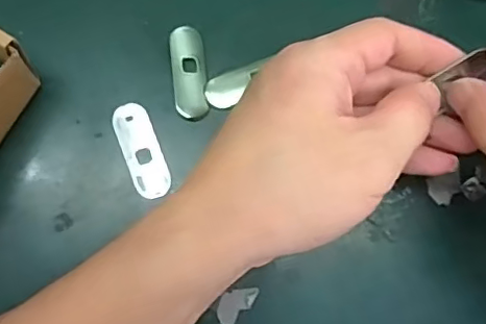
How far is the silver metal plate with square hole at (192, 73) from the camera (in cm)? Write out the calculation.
Opposite edges: (184, 26), (193, 121)
True size ≈ 5.0 cm
Apparent size = √((193 - 184)² + (121 - 26)²) = 95 px
Focal length ≈ 590 px
Depth = focal length · true size / apparent size = 590 · 5.0 / 95 = 31.1 cm
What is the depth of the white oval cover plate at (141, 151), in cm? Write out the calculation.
Opposite edges: (123, 104), (158, 198)
True size ≈ 5.1 cm
Apparent size = √((158 - 123)² + (198 - 104)²) = 100 px
Depth = focal length · true size / apparent size = 590 · 5.1 / 100 = 30.1 cm
